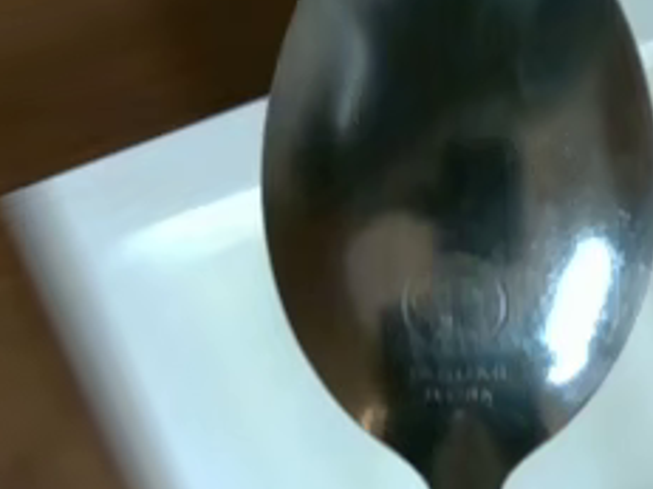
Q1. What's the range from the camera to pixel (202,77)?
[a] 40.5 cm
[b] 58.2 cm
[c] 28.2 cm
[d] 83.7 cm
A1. [c]

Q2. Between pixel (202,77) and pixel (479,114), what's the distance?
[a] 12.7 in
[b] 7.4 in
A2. [b]

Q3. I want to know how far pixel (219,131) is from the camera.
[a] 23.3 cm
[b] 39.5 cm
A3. [a]

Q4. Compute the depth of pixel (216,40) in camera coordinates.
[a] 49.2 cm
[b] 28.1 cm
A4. [b]

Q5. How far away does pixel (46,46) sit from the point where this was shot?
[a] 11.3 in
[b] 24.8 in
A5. [a]

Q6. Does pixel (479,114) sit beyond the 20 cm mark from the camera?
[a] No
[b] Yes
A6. [a]

